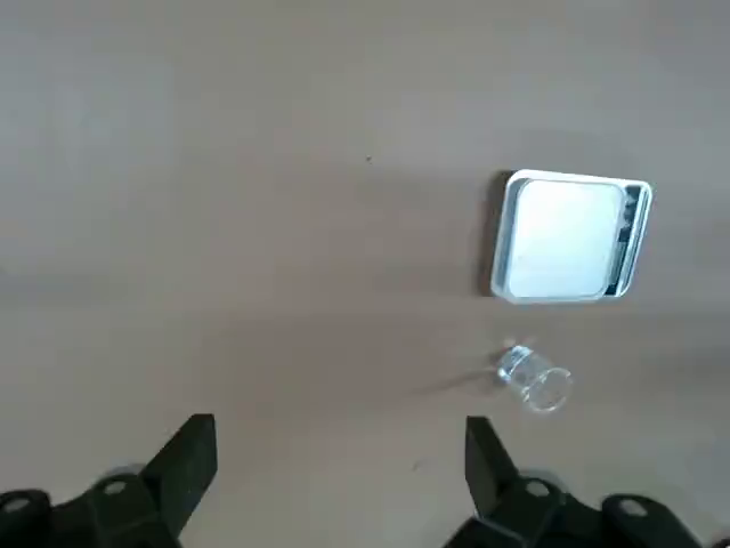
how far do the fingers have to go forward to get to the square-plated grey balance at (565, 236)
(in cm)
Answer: 36.1 cm in the pointing direction.
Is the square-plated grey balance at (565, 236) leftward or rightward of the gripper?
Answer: Going by the photo, right.
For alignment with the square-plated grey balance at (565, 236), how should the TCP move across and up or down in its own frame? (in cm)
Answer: You'd move 22.8 cm right and 5.6 cm up.
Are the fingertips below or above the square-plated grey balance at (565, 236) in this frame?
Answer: The fingertips appear below the square-plated grey balance at (565, 236) in the frame.
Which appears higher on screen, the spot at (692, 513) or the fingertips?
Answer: The fingertips are higher in the photo.
